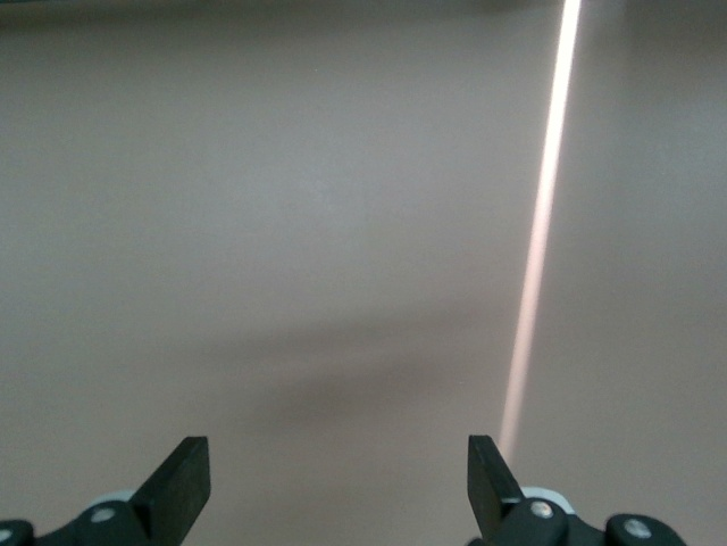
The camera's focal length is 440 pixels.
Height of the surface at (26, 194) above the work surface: 0.000 m
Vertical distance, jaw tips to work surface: 0.415 m
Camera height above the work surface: 0.575 m
